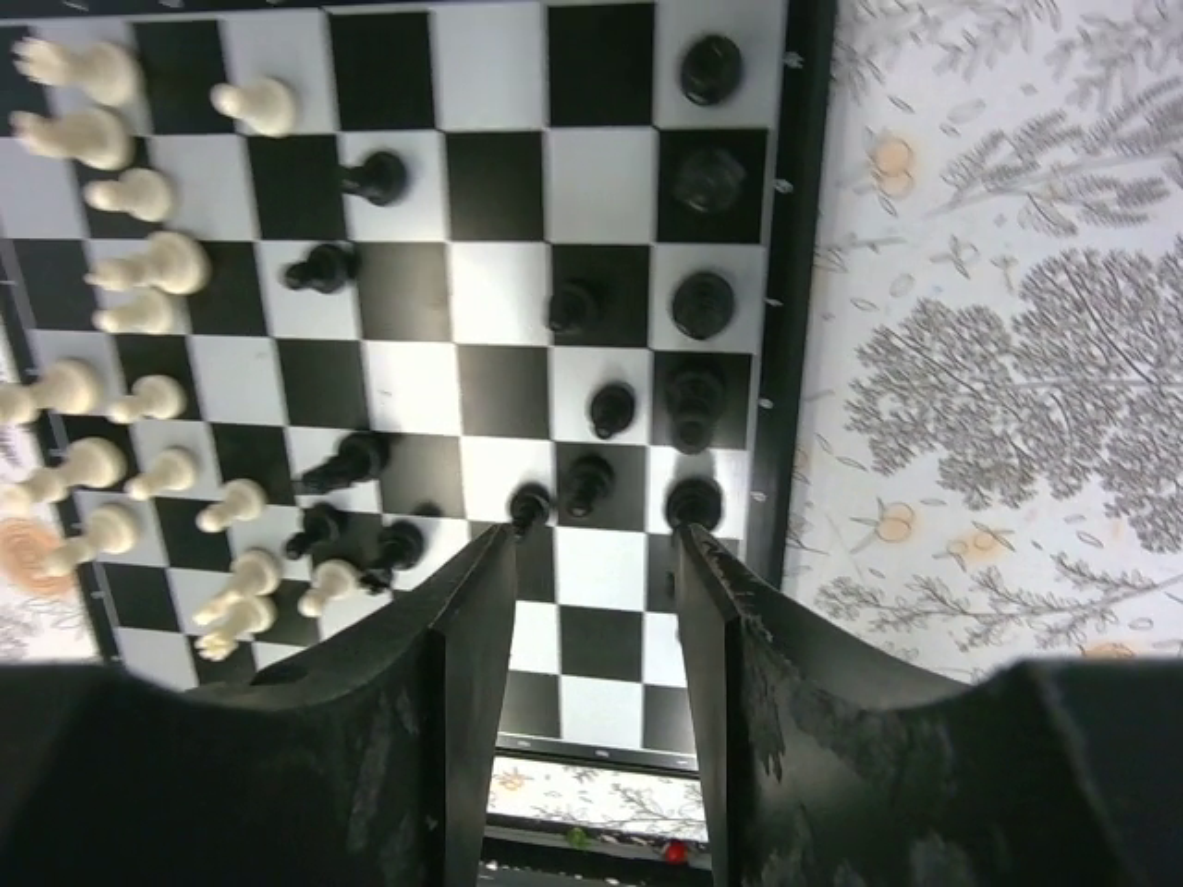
Q1. Suppose the image is mirrored across its vertical midline. Is the black pawn at (379, 176) then right or left of centre?
A1. Right.

Q2. To tow the white pawn at (265, 102) closer to the centre of the photo, which side of it should the rope be tied to, left or right?
A2. Right.

